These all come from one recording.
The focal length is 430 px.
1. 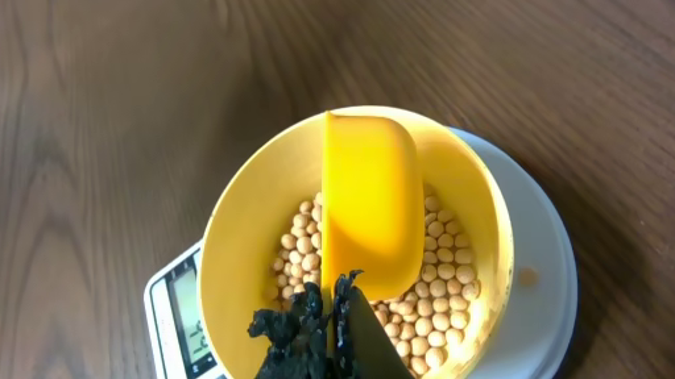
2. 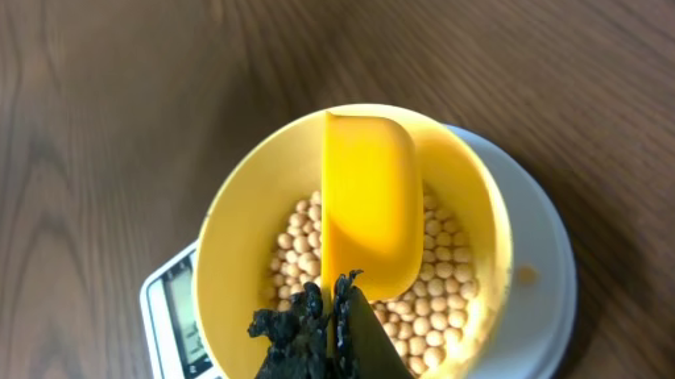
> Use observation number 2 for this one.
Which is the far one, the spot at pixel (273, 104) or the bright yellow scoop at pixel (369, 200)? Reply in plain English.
The spot at pixel (273, 104) is further away.
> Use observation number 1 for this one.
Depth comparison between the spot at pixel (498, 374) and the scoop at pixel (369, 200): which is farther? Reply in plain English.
The spot at pixel (498, 374), it's more distant.
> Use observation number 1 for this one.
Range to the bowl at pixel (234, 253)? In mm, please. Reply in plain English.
Roughly 186 mm from the viewpoint.
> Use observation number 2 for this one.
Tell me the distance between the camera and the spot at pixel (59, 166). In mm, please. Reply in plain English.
The spot at pixel (59, 166) sits about 374 mm away.
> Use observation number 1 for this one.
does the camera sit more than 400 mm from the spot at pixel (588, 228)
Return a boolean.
false
